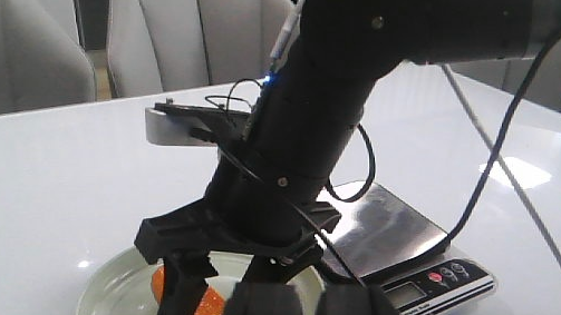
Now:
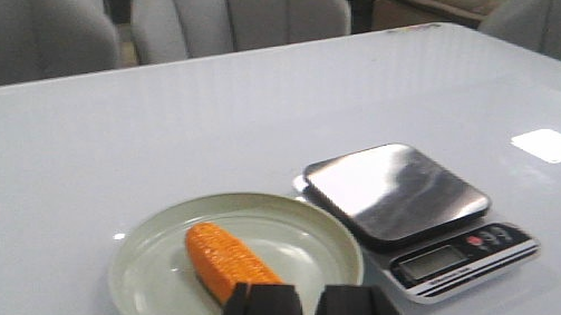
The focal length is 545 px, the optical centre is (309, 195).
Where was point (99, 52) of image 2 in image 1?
[73, 83]
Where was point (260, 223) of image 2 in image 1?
[228, 260]
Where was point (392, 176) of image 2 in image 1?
[357, 213]
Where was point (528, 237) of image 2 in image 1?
[485, 273]
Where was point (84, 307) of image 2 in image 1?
out of view
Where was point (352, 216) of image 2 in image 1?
hidden
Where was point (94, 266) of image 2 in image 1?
[60, 305]
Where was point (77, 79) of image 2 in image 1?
[50, 113]
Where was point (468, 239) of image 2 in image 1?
[429, 276]
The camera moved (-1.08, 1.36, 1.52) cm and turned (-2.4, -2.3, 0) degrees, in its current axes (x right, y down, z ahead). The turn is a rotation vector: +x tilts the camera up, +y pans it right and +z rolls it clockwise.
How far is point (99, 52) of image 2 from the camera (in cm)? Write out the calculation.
Same point in image 1: (73, 83)
Lens distortion: small
Corrected for the turn = (73, 83) rotated by (2.4, 2.3, 0) degrees = (96, 61)
Disparity in y = 61 - 52 = 9 px, too small to triangulate
Depth by eye: about 101.4 cm
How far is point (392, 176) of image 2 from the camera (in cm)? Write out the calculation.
Same point in image 1: (357, 213)
Lens distortion: small
Corrected for the turn = (357, 213) rotated by (2.4, 2.3, 0) degrees = (379, 190)
Disparity in y = 190 - 176 = 14 px
Pixels from centre = 190 - 195 = -5 px
Depth = (focal length * move down - pixels from centre * move ahead) / disparity = (545 * 1.36 - (-5) * 1.52) / 14 = (741.2 - (-7.6)) / 14 = 748.8 / 14 = 53.5 cm
